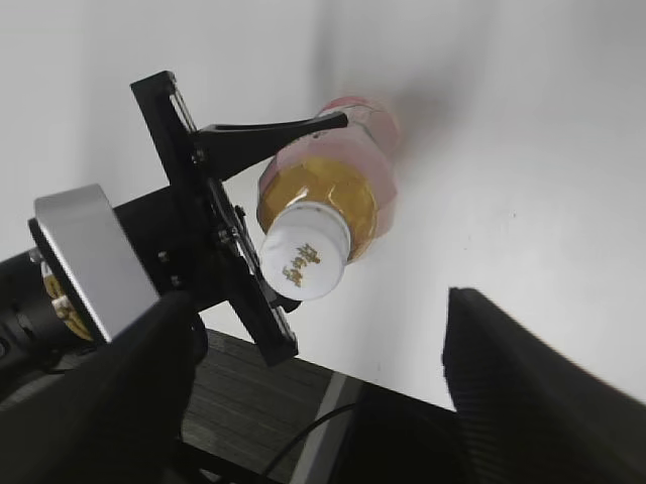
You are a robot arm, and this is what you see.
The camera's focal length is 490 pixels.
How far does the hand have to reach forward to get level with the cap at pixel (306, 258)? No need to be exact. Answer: 5 cm along the approach axis.
